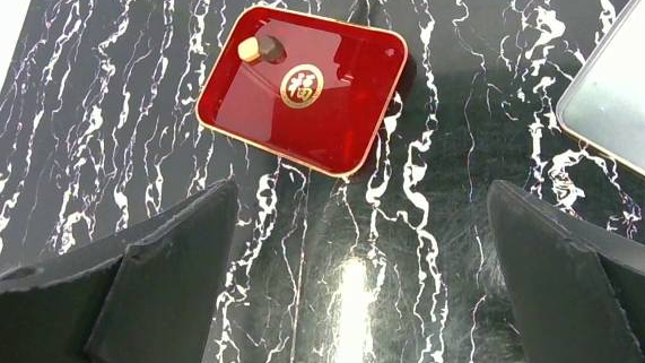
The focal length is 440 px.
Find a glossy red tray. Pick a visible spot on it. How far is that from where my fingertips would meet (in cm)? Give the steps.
Where the fingertips would meet: pixel (360, 192), depth ≈ 14.9 cm
Glossy red tray: pixel (339, 107), depth ≈ 49.3 cm
Forward = object depth - fingertip depth = 49.3 - 14.9 = 34.4 cm
Right of the fingertips ≈ -2.8 cm
Down from the fingertips ≈ -4.9 cm
Distance = √(forward² + right² + down²) = √(34.4² + (-2.8)² + (-4.9)²) = 34.9 cm
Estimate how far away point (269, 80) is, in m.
0.54
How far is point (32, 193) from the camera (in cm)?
62.6
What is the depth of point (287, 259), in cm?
46.3
